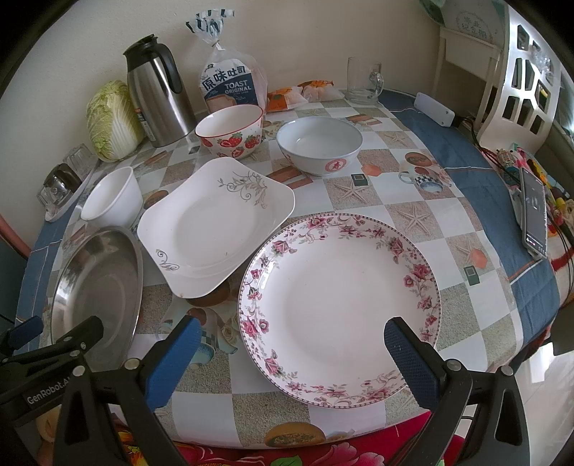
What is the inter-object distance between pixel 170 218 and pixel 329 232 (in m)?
0.208

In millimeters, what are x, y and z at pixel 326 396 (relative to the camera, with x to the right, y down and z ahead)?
(28, 113, 143)

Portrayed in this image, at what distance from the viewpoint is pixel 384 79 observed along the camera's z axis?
0.458 m

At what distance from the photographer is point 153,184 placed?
332 millimetres

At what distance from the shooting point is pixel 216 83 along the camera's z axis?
327 mm

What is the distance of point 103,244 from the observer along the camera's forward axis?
0.254 m

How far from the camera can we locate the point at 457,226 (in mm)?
232

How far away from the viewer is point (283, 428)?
0.479 feet

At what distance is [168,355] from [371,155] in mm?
357

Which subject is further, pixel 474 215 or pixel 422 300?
pixel 474 215

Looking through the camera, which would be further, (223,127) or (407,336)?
(223,127)

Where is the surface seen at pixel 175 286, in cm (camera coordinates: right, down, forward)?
(-11.3, 3.4, 19.5)

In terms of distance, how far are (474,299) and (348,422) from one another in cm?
18.9

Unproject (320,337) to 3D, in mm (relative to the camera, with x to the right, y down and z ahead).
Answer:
(26, 75, 183)

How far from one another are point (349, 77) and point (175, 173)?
0.454 metres

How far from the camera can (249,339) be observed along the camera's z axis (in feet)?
0.549

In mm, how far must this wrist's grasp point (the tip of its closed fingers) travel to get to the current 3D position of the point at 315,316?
72

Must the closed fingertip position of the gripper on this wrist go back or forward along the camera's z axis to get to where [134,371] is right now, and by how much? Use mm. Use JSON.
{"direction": "back", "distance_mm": 73}

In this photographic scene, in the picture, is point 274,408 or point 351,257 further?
point 351,257

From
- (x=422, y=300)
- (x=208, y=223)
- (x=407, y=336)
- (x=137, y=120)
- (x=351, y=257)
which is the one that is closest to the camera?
(x=407, y=336)

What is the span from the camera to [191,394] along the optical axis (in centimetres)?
16.4

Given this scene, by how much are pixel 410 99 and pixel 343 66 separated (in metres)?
0.205

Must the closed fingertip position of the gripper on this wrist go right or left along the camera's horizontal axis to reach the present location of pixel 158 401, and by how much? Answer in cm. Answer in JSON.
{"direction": "left", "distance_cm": 5.0}

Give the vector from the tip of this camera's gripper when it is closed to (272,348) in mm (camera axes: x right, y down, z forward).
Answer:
(-17, 46, 48)

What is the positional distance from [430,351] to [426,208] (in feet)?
0.795

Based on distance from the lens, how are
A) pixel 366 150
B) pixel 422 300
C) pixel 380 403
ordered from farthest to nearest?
pixel 366 150 → pixel 422 300 → pixel 380 403

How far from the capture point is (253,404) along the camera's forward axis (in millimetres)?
160
